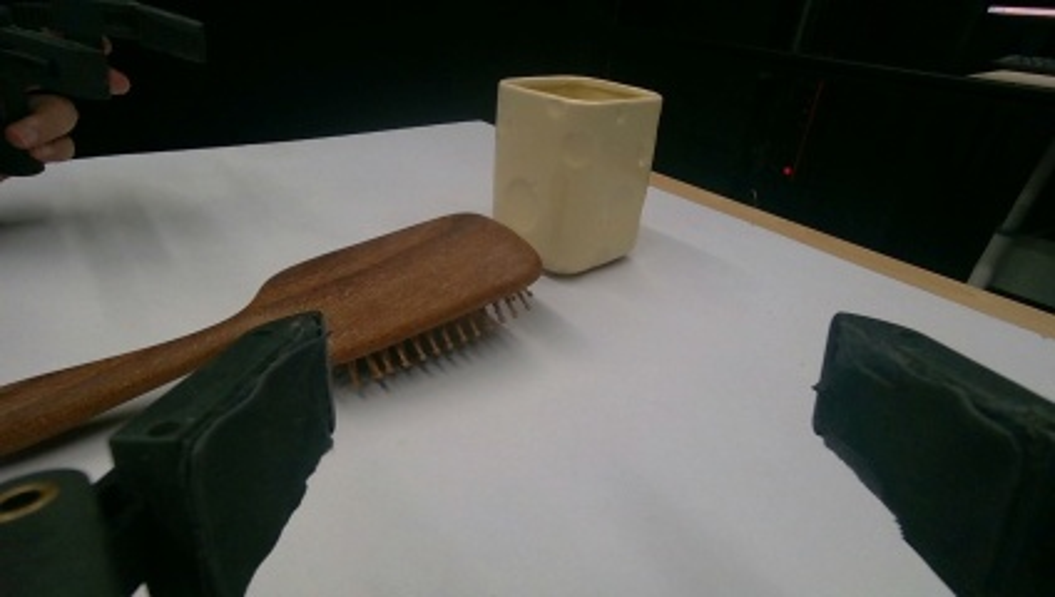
distance from camera to the cup in m? Digits only.
0.294
To pick up the cup, how wide is it across in m? Digits only.
0.096
